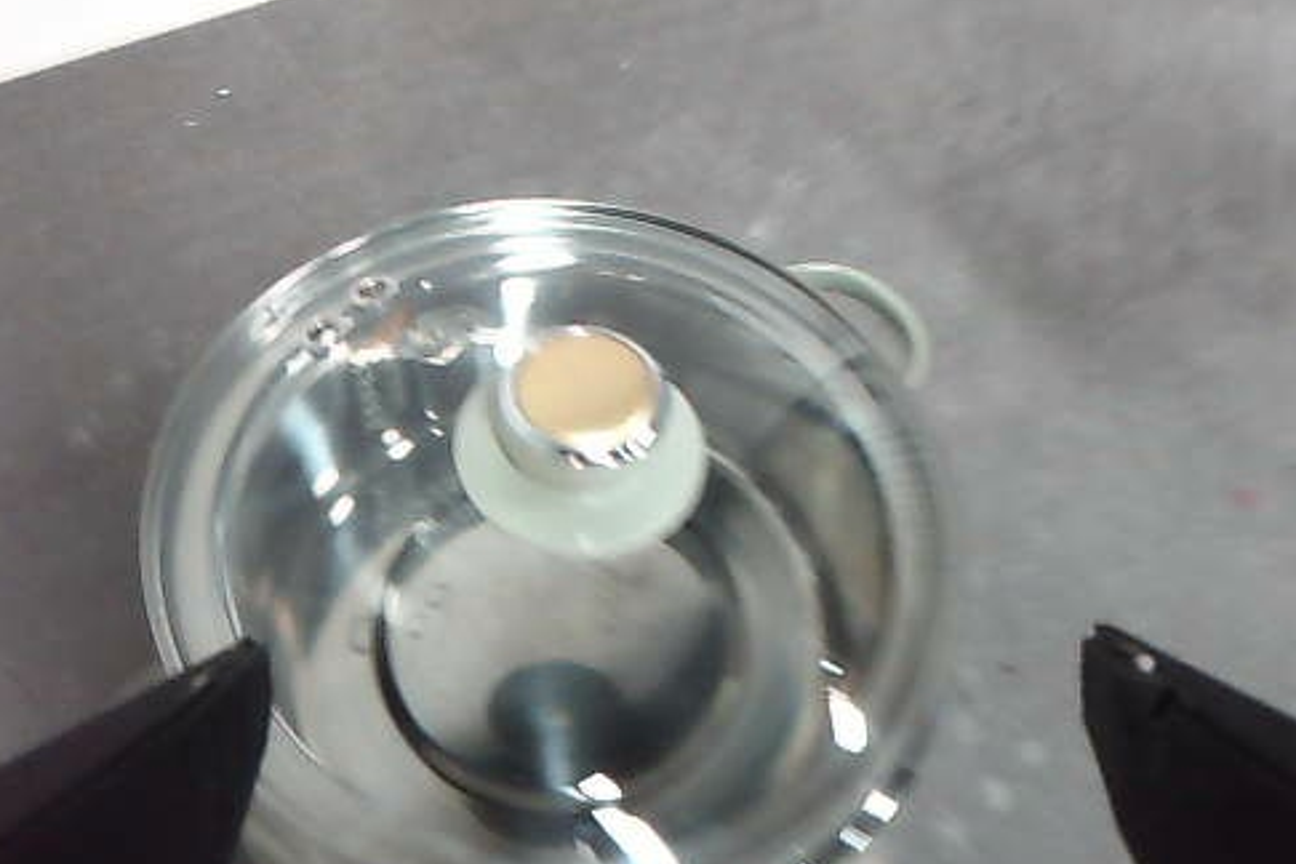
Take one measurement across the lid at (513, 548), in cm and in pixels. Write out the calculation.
Real size ~ 23.6 cm
Edges: (145, 503), (936, 600)
Apparent size = sqrt((936 - 145)**2 + (600 - 503)**2) = 797 px
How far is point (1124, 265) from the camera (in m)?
0.646
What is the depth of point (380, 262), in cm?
40.8
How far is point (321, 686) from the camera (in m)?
0.424
